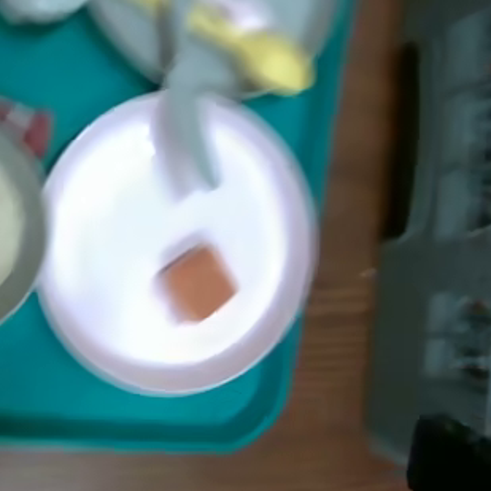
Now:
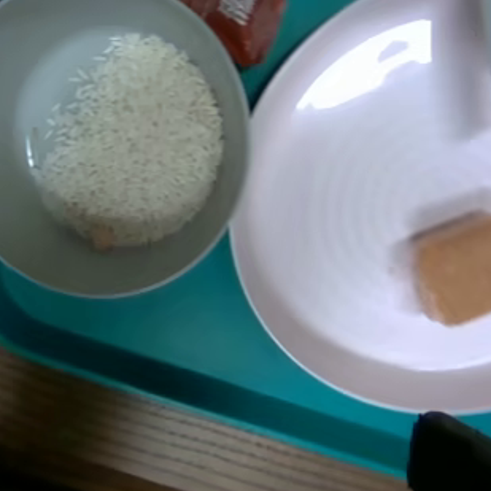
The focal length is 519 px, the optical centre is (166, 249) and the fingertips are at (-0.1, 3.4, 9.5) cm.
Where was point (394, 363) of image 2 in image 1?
[171, 362]
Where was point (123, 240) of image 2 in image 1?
out of view
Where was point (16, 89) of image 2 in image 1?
out of view
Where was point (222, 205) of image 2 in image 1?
[30, 264]
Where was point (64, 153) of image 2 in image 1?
out of view
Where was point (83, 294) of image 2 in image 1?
out of view
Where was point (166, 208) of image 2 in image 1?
out of view
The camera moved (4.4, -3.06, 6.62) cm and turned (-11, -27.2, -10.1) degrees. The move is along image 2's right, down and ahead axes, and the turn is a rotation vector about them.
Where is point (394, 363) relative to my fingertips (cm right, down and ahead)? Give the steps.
Match in image 1: (171, 362)
Lens distortion: small
Without the rotation = (171, 362) rotated by (11, 27.2, 10.1) degrees = (421, 289)
Shift in y = 289 − 363 = -74 px
Pixels from centre = 289 − 249 = 40 px
Depth = (focal length × move down − pixels from centre × move ahead) / shift = (519 × (-3.06) − 40 × 6.62) / (-74) = (-1588.14 − 264.8) / (-74) = -1852.94 / (-74) = 25.0 cm
Right of the camera = (x − centre x) × depth / focal length = (394 − 166) × 25.0 / 519 = 11.0 cm
Down from the camera = (y − centre y) × depth / focal length = (363 − 249) × 25.0 / 519 = 5.5 cm
Offset = (right, down, depth) − fingertips = (11.0, 5.5, 25.0) − (-0.1, 3.4, 9.5) = (11.1, 2.1, 15.5) cm
Between the fingers? no
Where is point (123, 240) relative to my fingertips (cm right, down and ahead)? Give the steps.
Match in image 1: out of view, so can't triangulate
Estimated depth ≈ 24.3 cm
Right of the camera = (x − centre x) × depth / focal length = (123 − 166) × 24.3 / 519 = -2.0 cm
Down from the camera = (y − centre y) × depth / focal length = (240 − 249) × 24.3 / 519 = -0.4 cm
Offset = (right, down, depth) − fingertips = (-2.0, -0.4, 24.3) − (-0.1, 3.4, 9.5) = (-1.9, -3.8, 14.8) cm
Between the fingers? no
